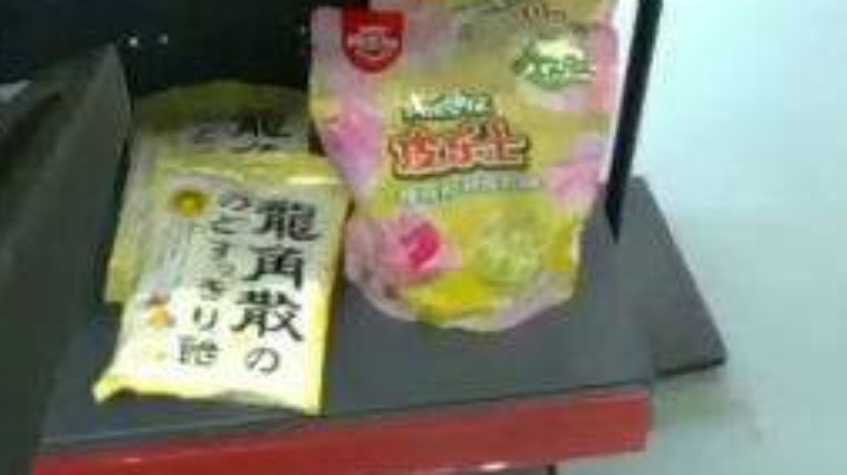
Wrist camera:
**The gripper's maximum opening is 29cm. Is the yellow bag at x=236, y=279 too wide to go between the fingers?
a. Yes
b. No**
b

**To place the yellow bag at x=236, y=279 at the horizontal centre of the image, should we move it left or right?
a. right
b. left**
a

